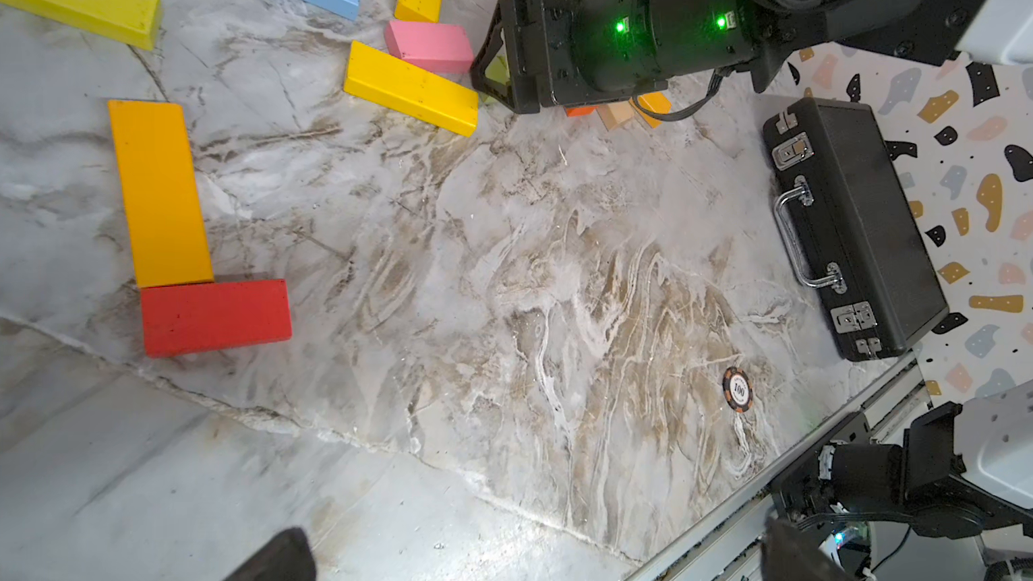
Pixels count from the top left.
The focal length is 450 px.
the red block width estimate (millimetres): 32
